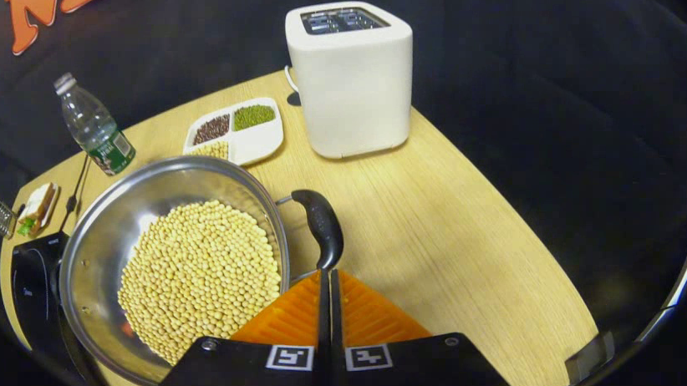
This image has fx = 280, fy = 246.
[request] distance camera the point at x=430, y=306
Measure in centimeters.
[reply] Around 18.4 centimeters.
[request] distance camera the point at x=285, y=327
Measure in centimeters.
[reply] Around 9.3 centimeters.
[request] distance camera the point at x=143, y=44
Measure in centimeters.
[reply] Around 34.6 centimeters.
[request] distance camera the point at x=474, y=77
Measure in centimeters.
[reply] Around 52.8 centimeters.
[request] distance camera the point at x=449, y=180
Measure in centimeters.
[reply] Around 25.8 centimeters.
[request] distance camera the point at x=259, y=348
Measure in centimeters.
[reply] Around 7.0 centimeters.
